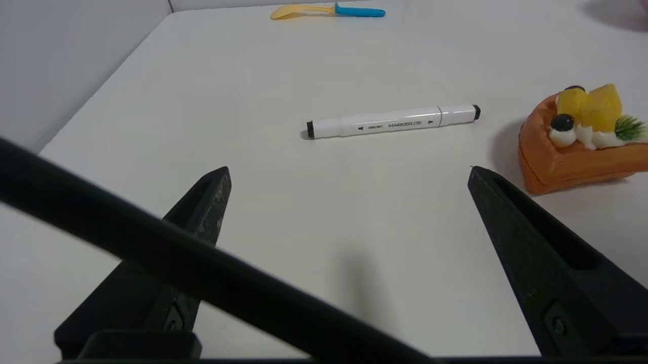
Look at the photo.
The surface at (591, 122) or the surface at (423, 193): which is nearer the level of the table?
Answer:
the surface at (423, 193)
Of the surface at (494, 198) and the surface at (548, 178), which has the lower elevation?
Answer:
the surface at (548, 178)
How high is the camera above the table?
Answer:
17.3 centimeters
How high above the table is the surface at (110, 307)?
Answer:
11.2 centimeters
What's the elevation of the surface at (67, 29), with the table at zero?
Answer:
6.1 centimeters
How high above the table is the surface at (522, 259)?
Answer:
9.1 centimeters
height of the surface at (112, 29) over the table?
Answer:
3.5 centimeters
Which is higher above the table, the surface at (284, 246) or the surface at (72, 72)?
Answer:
the surface at (72, 72)
